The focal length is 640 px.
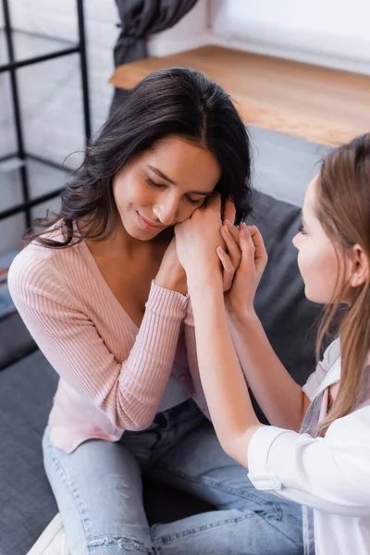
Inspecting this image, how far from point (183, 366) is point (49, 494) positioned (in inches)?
15.2

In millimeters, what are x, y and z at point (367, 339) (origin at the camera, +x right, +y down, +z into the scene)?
(261, 89, 919)

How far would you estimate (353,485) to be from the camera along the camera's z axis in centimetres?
85

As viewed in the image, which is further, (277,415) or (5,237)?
(5,237)

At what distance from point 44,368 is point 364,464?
1021 millimetres

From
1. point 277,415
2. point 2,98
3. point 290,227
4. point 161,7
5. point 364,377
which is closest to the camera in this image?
point 364,377

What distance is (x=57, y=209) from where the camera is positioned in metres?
2.74

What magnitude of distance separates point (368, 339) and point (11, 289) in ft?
1.96

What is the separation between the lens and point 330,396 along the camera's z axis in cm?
107

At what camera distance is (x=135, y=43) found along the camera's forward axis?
209 cm

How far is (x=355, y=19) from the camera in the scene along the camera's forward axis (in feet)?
5.93

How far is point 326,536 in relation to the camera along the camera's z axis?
1.01 m

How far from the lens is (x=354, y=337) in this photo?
0.92 m

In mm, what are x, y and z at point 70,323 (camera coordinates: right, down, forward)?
(-200, 80, 1127)

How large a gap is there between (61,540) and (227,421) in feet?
1.46

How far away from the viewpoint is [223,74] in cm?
189

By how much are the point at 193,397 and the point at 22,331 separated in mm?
672

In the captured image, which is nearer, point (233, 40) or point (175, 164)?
point (175, 164)

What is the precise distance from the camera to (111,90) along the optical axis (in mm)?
2318

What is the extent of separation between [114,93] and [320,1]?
27.9 inches

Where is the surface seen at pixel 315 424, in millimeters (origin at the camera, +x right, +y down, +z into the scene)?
(223, 250, 1095)

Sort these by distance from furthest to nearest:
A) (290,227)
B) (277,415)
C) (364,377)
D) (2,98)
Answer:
(2,98), (290,227), (277,415), (364,377)

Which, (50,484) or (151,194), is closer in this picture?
(151,194)
